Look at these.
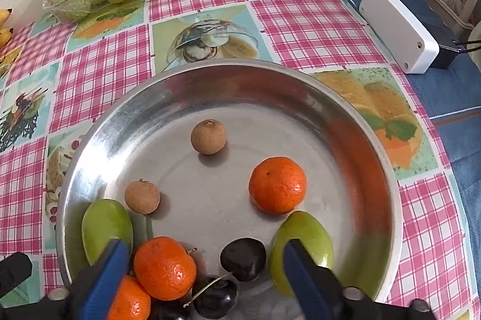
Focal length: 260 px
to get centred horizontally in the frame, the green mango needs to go right.
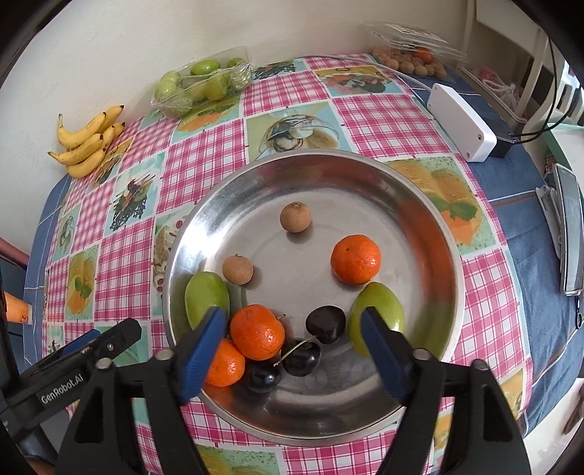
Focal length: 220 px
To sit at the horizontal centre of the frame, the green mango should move right.
